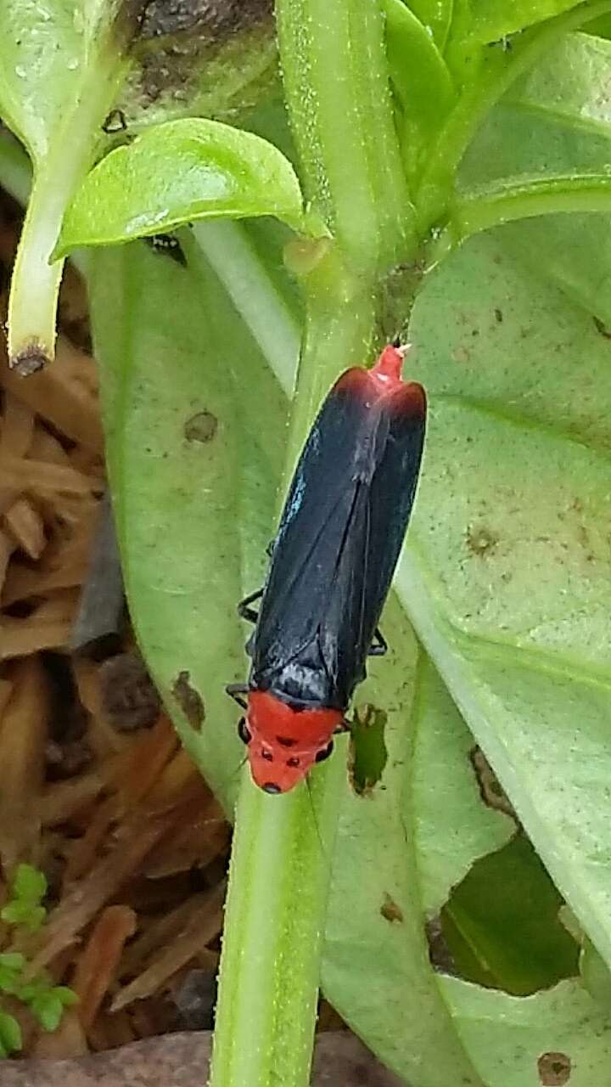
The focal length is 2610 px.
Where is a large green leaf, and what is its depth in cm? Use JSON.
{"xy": [185, 477], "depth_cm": 9.3}
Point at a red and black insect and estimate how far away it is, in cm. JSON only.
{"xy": [332, 569], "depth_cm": 8.3}
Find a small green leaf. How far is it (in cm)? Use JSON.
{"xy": [182, 185], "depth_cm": 6.9}
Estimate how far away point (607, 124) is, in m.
0.085
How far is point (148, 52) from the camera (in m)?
0.080
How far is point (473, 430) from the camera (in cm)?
8.9
